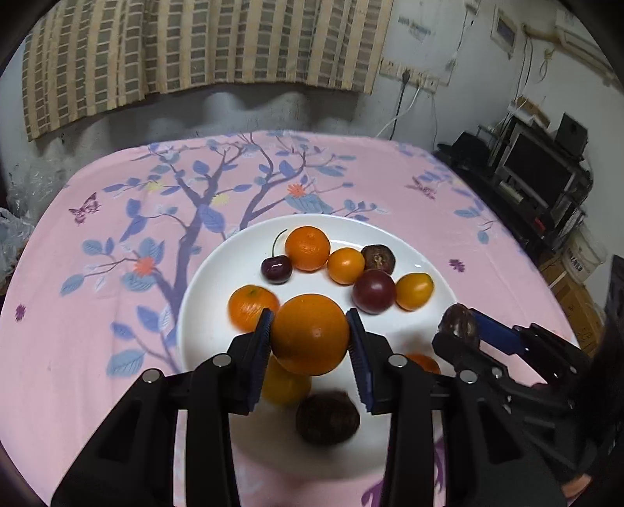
Input: How much deeper does point (128,341) sit in the image than the orange at (310,334), in cm? Format: JSON
Output: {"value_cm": 6.6}
Input: Estimate depth: the yellow fruit at (282,384). Report lengths in cm. Format: JSON
Output: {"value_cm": 13.7}
Input: How far is the dark round fruit at (328,418) from where the picture was taken, in cm? Format: JSON
Output: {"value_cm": 12.9}
Input: How much further from the lens than point (309,306) is point (446,107), in cm? Format: JSON
Output: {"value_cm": 79.6}
Input: which is deeper point (307,106) or point (236,73)
Format: JSON
Output: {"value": "point (307,106)"}
Input: Check the photo: how much farther is point (287,193) than point (122,237), in cm? Format: JSON
Output: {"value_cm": 9.3}
